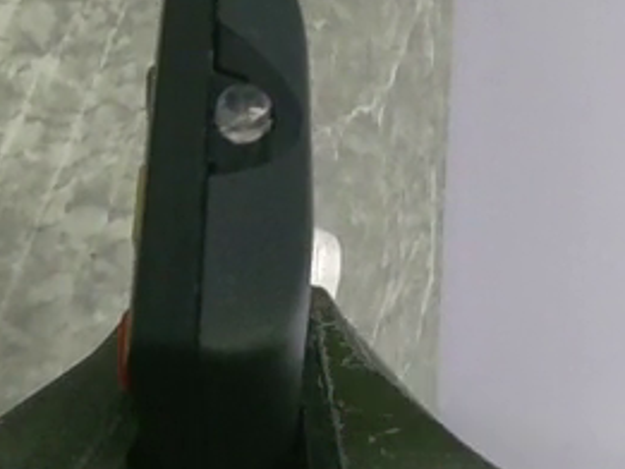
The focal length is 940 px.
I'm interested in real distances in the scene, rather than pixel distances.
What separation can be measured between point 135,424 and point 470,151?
80.9 centimetres

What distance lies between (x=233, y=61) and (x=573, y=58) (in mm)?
821

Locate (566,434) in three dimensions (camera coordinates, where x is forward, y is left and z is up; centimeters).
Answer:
(81.7, -21.7, -17.1)

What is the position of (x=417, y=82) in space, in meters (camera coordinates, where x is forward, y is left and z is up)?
(0.769, -0.086, 0.125)

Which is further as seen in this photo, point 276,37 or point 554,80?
point 554,80

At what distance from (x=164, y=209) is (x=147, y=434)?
2.2 cm

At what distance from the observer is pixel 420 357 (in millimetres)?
794

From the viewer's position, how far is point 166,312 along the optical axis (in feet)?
0.24

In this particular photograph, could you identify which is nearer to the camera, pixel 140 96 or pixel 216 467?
pixel 216 467

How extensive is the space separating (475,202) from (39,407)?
79.7 centimetres

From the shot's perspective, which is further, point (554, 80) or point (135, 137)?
point (554, 80)

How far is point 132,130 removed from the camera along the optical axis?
398 millimetres

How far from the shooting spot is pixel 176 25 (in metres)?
0.08

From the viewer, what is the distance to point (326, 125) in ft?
1.95

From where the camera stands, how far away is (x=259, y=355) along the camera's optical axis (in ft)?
0.25

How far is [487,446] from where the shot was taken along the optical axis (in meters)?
0.84

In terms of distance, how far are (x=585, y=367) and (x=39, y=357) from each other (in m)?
0.58

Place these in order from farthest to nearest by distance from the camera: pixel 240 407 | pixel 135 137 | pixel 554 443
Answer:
pixel 554 443 → pixel 135 137 → pixel 240 407

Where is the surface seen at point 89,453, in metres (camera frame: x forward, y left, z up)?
(0.082, 0.019, -0.019)

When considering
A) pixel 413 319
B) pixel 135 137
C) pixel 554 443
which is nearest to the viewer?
pixel 135 137

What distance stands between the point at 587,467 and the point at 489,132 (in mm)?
307

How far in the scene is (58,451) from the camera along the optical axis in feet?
0.27

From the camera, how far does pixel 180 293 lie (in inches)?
2.92
